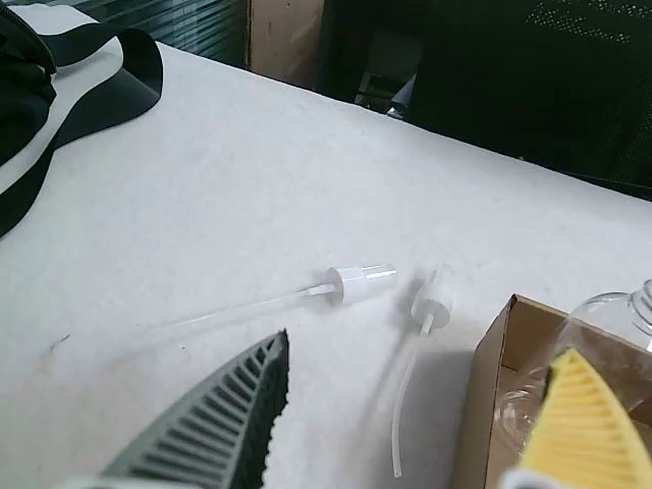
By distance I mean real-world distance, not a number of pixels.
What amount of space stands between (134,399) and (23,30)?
228mm

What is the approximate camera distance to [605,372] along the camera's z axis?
0.18 meters

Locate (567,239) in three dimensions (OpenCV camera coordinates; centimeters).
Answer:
(18.5, -0.4, 35.5)

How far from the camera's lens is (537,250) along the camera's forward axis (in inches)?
13.43

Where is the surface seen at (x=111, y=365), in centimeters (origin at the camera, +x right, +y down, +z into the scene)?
(-10.8, 6.0, 23.0)

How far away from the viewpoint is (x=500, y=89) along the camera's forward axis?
53.5 cm

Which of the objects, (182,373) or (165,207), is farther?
(165,207)

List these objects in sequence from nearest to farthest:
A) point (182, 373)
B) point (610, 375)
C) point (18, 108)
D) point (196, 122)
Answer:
point (610, 375)
point (182, 373)
point (18, 108)
point (196, 122)

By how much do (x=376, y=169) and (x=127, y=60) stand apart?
24.2 centimetres

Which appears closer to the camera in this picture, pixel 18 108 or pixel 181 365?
pixel 181 365

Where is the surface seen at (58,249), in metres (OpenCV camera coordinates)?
(-0.159, 0.002, 0.272)

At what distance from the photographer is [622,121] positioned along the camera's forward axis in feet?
1.68

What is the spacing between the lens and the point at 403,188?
1.204 ft

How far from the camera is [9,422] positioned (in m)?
0.20

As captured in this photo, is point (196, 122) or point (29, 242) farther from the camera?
point (196, 122)

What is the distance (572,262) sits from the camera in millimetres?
338

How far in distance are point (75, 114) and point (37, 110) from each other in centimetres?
2.4

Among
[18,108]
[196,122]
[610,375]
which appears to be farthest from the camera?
[196,122]

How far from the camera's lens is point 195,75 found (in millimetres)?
434

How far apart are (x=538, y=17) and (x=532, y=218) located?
236 millimetres

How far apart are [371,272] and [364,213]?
2.39 inches

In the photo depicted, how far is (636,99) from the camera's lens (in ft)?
1.61

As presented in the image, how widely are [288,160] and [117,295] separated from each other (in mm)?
170
